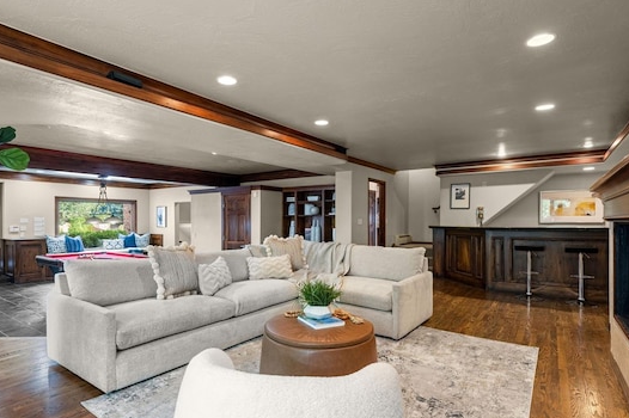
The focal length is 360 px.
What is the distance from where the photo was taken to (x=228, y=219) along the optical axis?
814 centimetres

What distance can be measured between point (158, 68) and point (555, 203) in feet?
25.7

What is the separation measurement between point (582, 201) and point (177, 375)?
7937mm

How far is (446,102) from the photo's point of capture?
11.6ft

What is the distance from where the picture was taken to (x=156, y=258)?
325 centimetres

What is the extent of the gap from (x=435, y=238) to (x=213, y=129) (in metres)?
5.30

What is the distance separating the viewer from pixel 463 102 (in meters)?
3.55

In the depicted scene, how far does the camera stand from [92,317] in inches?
97.0

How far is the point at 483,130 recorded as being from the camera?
15.4 ft

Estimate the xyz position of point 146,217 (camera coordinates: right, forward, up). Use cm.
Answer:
(-504, 1047, -28)

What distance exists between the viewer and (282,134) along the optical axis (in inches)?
172

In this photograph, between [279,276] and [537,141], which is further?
[537,141]

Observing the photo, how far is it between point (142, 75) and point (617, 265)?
393 cm

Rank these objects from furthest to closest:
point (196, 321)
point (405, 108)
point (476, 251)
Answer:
point (476, 251) → point (405, 108) → point (196, 321)

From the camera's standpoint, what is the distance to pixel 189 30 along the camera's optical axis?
2113 mm

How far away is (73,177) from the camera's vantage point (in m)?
8.27

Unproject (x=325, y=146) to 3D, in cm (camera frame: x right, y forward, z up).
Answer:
(16, 526, 91)

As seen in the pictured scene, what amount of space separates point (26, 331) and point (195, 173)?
15.7 ft

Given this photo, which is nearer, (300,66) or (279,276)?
(300,66)

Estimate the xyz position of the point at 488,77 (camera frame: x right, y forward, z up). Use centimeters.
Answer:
(136, 293, 104)

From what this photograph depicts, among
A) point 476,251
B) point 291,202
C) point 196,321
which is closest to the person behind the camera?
point 196,321

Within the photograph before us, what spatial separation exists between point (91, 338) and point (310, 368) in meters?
1.60

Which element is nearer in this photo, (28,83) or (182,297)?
(28,83)
